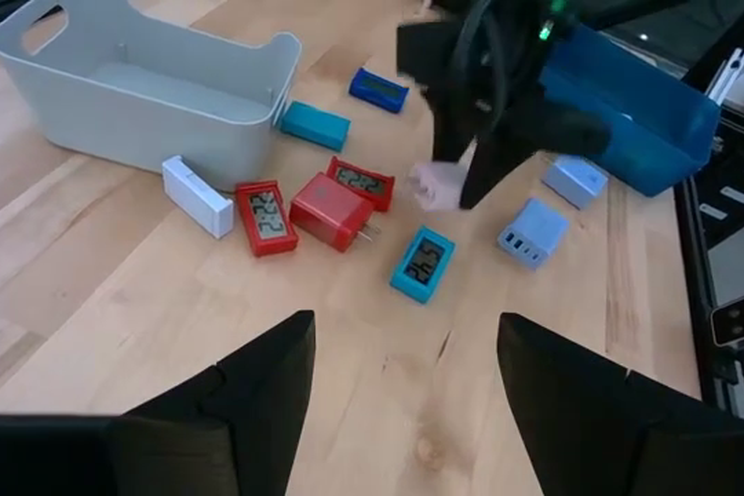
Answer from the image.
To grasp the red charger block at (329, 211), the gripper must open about 58 millimetres.
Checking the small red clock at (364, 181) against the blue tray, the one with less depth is the small red clock.
